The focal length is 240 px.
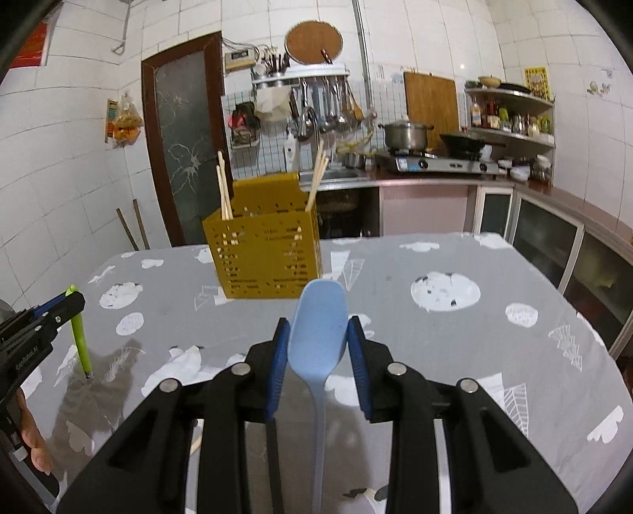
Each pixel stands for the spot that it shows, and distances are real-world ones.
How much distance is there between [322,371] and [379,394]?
0.128ft

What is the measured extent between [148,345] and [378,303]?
1.090 ft

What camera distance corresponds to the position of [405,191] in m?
1.09

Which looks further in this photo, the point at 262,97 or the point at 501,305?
the point at 262,97

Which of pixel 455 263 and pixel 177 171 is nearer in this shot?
pixel 455 263

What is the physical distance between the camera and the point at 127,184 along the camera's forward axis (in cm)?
138.8

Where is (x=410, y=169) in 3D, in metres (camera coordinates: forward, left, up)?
(1.061, -0.452, 0.438)

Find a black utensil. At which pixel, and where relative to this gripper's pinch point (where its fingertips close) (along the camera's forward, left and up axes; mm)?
(274,459), offset (22, 37, -131)

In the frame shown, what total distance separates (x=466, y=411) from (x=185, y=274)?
491 millimetres

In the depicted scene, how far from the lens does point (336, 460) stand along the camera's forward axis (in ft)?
0.49

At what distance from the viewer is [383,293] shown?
33.7 centimetres

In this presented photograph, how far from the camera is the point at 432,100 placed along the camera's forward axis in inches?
51.12

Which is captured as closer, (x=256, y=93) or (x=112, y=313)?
(x=112, y=313)

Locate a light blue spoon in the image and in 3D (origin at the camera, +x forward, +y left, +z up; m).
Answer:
[319,336], at (0.116, -0.001, -0.038)

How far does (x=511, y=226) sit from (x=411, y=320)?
1419 millimetres

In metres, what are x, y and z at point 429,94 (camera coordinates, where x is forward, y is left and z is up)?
(1.279, -0.782, 1.154)

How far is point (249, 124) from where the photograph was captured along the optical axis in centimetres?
126.8

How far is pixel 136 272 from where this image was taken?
0.46 meters

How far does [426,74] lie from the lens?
1.22 m
